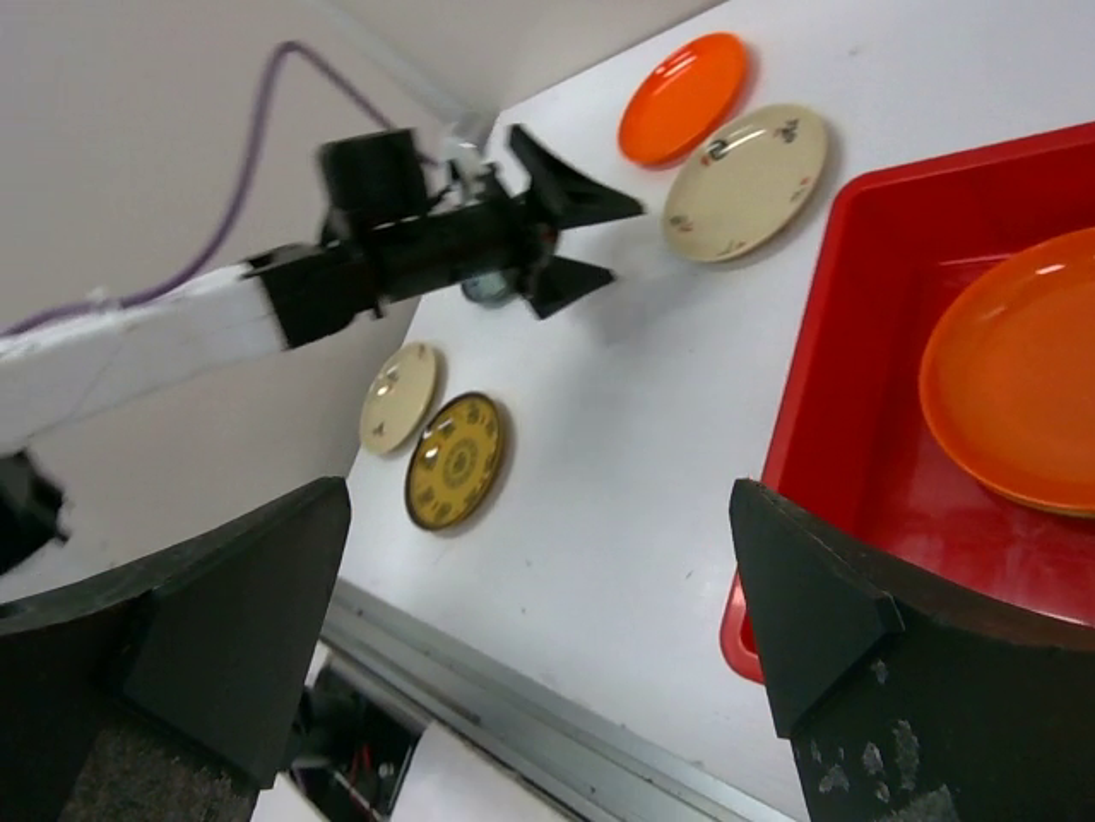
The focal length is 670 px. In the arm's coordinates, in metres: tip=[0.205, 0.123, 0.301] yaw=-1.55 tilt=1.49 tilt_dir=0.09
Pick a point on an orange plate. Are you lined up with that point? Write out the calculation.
Orange plate: at (1010, 355)
Going straight down, the gripper lands at: (964, 690)
Offset right in the image ≈ 0.076 m
Offset up in the image ≈ 0.151 m
Image right, in the arm's axes = (cos(yaw), sin(yaw)) = (cos(-1.55), sin(-1.55)) = (0.021, -1.000)
Image up, in the arm's axes = (-sin(yaw), cos(yaw)) = (1.000, 0.021)
Move = offset right × image right + offset up × image up = 0.076 × (0.021, -1.000) + 0.151 × (1.000, 0.021) = (0.153, -0.073) m
New position = tip + move = (0.205, 0.123) + (0.153, -0.073) = (0.358, 0.050) m
Distance to move = √(0.153² + (-0.073)²) = 0.170 m
Lined up (within 0.02 m)? 0.170 ≥ 0.02, so no
